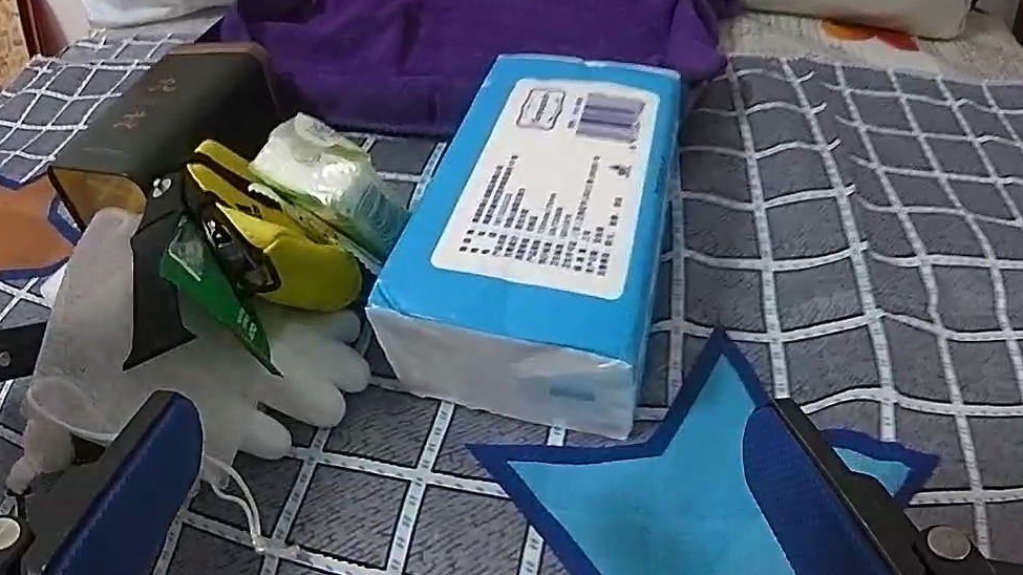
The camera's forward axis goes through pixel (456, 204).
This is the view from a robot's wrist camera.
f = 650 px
Question: Where in 3D space is the light-blue tissue pack, relative to the camera? Use the camera axes x right, y down, z forward and give the answer in centimetres.
Answer: (1.3, 2.3, 20.4)

